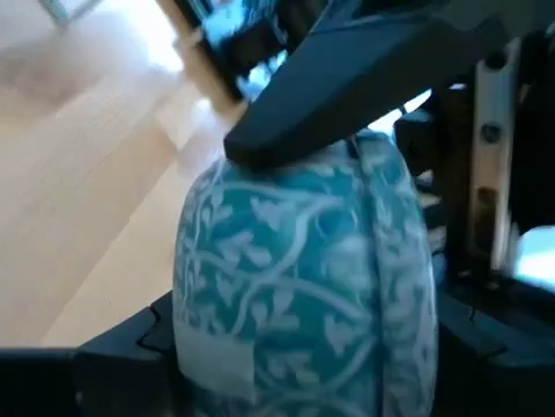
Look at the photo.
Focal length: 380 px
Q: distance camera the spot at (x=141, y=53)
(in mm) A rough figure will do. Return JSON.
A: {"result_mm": 376}
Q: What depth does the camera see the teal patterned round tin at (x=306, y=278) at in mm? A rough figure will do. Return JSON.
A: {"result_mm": 56}
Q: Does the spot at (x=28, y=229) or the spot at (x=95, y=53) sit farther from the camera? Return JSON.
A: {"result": "spot at (x=95, y=53)"}
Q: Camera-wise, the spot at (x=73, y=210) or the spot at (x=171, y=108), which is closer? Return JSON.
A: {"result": "spot at (x=73, y=210)"}
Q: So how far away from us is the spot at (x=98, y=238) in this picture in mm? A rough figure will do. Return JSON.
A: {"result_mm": 260}
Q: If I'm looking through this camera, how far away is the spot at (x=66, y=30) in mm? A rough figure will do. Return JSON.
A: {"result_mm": 298}
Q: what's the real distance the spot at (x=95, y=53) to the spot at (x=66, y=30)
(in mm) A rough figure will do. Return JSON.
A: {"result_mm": 27}
